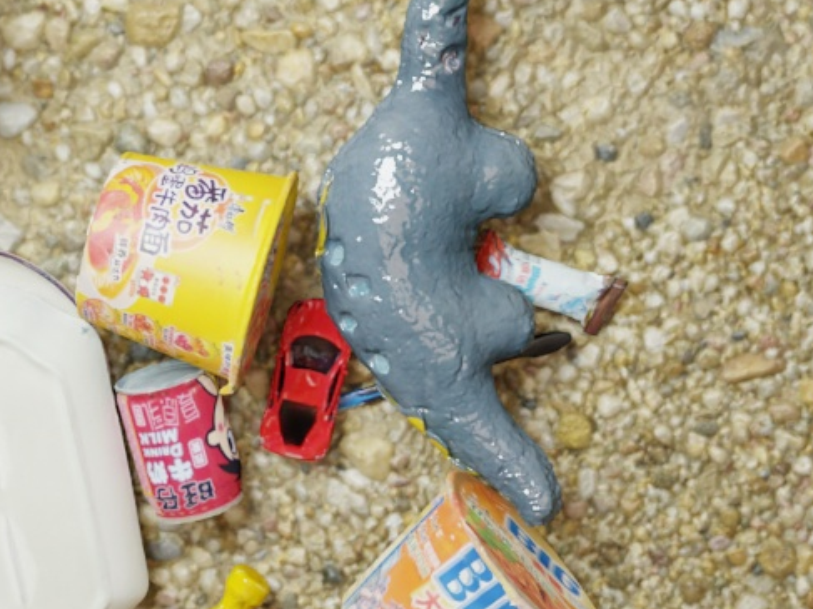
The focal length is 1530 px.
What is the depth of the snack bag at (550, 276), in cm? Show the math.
Endpoints: (476, 258), (615, 310)
Physical size ≈ 9.6 cm
Apparent size = √((615 − 476)² + (310 − 258)²) = 148 px
Depth = focal length × physical size ÷ apparent size = 1530 × 9.6 ÷ 148 = 99.2 cm
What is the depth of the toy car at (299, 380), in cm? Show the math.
Endpoints: (322, 299), (286, 457)
Physical size ≈ 10.5 cm
Apparent size = √((322 − 286)² + (457 − 299)²) = 162 px
Depth = focal length × physical size ÷ apparent size = 1530 × 10.5 ÷ 162 = 99.2 cm
